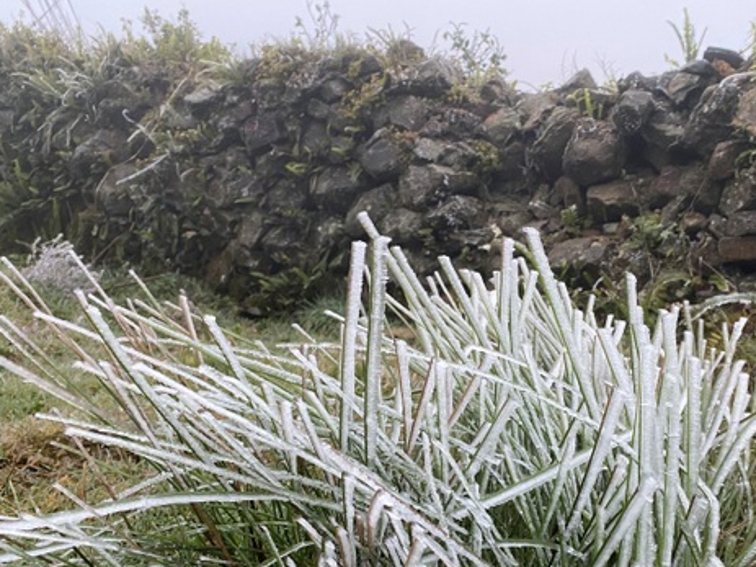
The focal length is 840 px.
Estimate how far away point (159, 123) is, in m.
3.386
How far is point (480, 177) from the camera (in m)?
2.805
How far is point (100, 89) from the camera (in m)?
3.533
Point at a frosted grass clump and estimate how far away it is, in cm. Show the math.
Position in the image: (57, 268)
Edge pixels: (30, 257), (92, 283)
Apparent span = √((92 − 30)² + (283 − 257)²) = 67 px
Real span ≈ 25.4 cm
Depth = focal length × real span ÷ apparent span = 840 × 25.4 ÷ 67 = 318.4 cm
